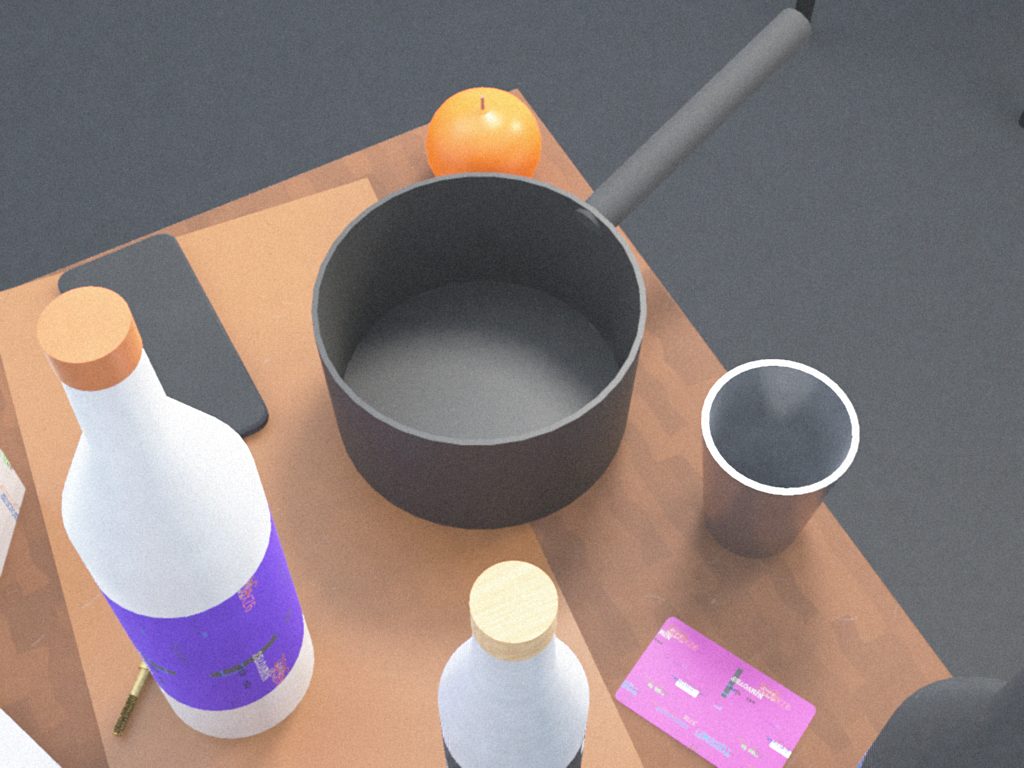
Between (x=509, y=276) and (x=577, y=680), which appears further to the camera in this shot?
(x=509, y=276)

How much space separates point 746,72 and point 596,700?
346mm

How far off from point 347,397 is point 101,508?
189 mm

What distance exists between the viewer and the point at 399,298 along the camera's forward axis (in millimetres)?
816

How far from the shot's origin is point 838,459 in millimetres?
687

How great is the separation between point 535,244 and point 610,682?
0.249 meters

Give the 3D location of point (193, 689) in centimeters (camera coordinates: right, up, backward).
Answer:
(-14.3, -13.7, -62.9)

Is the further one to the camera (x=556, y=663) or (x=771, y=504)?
(x=771, y=504)

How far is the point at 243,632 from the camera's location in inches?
23.41

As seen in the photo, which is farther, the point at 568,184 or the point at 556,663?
the point at 568,184

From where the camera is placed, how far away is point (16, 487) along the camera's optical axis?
747 millimetres

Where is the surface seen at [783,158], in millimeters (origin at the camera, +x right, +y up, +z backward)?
(404, 336, -2086)

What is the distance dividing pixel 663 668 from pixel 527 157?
312 mm

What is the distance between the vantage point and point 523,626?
1.546ft

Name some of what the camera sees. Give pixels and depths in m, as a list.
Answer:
- bottle (175, 529): 0.519 m
- cup (774, 449): 0.742 m

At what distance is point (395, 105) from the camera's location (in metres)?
2.144

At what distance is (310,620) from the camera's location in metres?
0.719

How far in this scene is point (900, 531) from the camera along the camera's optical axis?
1.757 m
